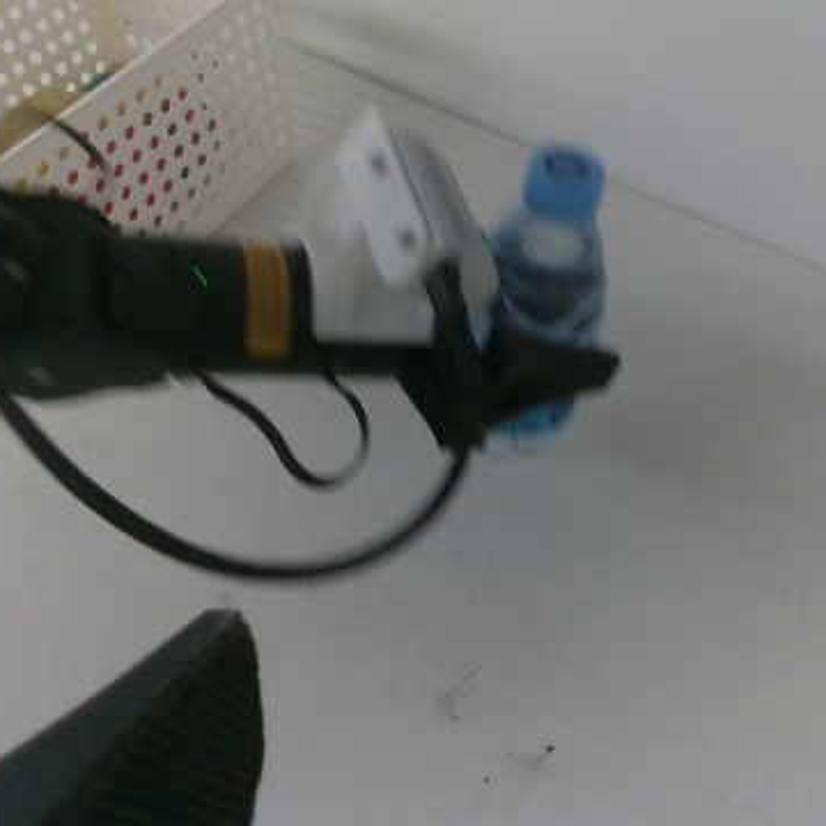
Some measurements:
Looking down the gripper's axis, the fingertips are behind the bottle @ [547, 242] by 335 mm.
